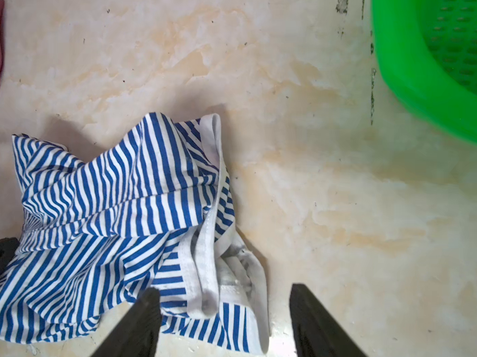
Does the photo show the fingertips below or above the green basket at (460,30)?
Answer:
below
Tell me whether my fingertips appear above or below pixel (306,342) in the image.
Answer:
above
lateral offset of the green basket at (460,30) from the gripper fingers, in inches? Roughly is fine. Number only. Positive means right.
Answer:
6
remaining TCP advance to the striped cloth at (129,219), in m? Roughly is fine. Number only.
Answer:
0.09
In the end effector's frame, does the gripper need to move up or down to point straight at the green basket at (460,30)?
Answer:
up
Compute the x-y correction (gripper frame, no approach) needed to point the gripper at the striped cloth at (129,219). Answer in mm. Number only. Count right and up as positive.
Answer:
-74, -25
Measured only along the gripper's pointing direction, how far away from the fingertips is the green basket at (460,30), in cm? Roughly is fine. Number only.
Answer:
11
